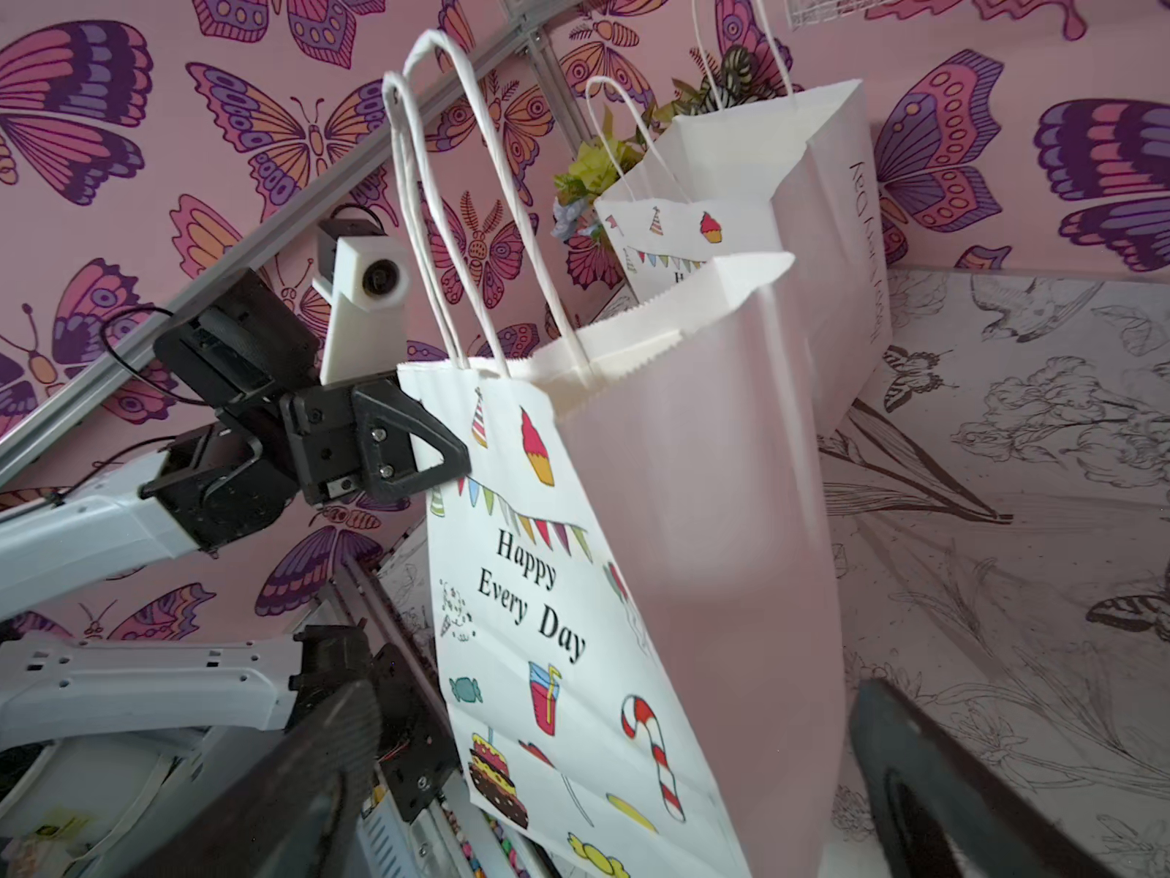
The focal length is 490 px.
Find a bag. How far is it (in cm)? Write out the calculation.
Position in the image: (719, 166)
Endpoints: (668, 129), (887, 291)
Apparent size = sqrt((887 - 668)**2 + (291 - 129)**2) = 272 px
True size ~ 27.7 cm
Distance from the camera = focal length * true size / apparent size = 490 * 27.7 / 272 = 49.9 cm
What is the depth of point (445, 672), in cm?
31.1
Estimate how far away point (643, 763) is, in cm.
19.2
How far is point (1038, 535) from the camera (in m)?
0.390
